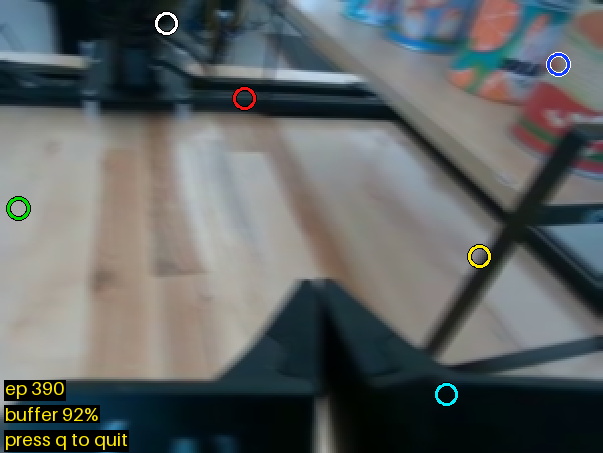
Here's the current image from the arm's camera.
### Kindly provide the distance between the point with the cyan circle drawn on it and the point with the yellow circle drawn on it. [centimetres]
about 38.1 cm

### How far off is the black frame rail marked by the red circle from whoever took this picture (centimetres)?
about 52.6 cm

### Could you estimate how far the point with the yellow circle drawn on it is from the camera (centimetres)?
about 39.1 cm

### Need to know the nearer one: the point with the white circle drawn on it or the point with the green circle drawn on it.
the point with the green circle drawn on it

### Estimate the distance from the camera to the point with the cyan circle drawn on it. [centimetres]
about 4.0 cm

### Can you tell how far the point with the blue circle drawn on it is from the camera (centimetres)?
about 21.2 cm

